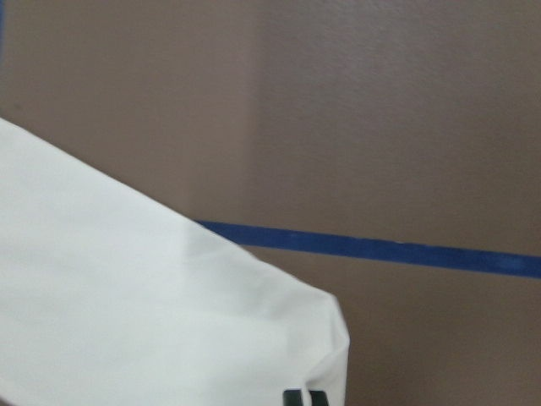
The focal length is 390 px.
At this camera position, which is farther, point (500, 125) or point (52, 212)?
point (52, 212)

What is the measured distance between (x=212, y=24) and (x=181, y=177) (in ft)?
0.264

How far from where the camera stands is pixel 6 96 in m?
0.217

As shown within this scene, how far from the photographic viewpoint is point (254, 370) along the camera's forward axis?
193 mm

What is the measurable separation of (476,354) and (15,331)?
0.237m

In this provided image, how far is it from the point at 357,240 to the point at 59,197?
6.25 inches

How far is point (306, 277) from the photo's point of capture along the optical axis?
0.633 ft

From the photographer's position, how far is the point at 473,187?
0.599ft

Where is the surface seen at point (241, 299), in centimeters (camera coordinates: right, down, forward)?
(-1.5, 4.9, 19.6)

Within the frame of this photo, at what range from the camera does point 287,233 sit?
0.194 meters

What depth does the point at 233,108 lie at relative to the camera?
0.199 meters

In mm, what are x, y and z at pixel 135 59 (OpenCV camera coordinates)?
(-72, -75, 207)

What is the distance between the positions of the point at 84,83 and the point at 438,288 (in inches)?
8.26

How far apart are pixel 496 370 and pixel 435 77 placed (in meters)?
0.140

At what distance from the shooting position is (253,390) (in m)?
0.193

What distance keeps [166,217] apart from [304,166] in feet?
0.249

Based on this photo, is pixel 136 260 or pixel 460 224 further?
pixel 136 260

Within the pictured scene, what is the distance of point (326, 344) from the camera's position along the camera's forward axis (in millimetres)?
188

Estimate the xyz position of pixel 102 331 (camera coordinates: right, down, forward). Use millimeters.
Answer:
(-89, 68, 205)

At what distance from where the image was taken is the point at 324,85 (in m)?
0.193
